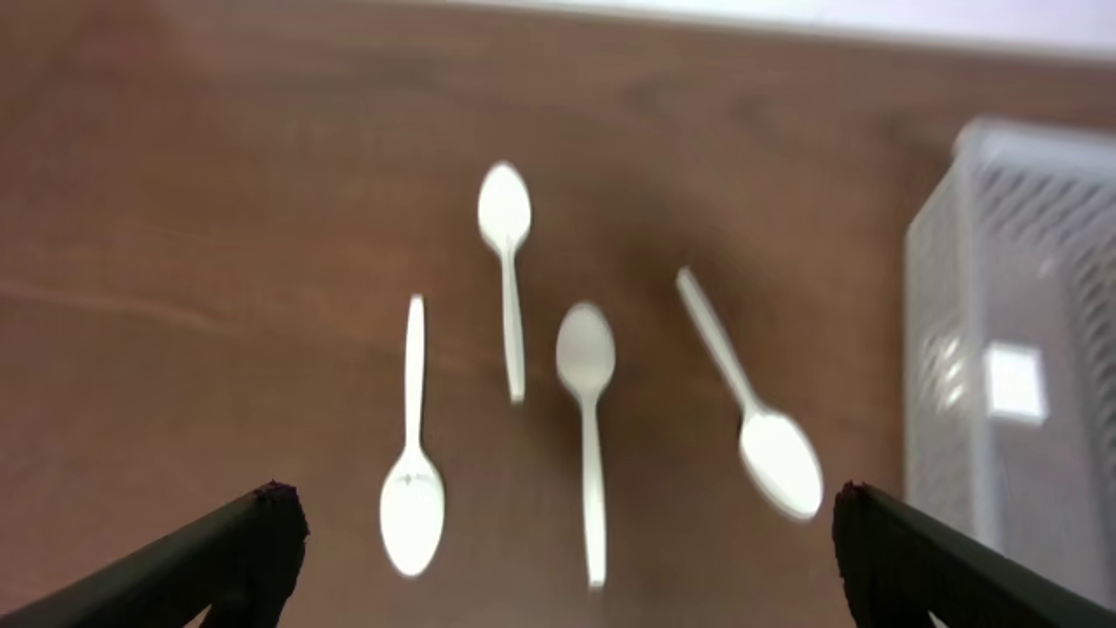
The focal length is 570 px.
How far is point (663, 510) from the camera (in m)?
0.324
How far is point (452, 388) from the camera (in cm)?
36.0
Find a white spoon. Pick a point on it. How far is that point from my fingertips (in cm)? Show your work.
Where the fingertips would meet: at (555, 515), depth ≈ 9.5 cm
White spoon: at (412, 498), depth ≈ 33.1 cm
Forward = object depth - fingertip depth = 33.1 - 9.5 = 23.6 cm
Right of the fingertips ≈ -8.6 cm
Down from the fingertips ≈ 7.3 cm
Total distance = √(forward² + right² + down²) = √(23.6² + (-8.6)² + 7.3²) = 26.2 cm
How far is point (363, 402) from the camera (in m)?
0.359
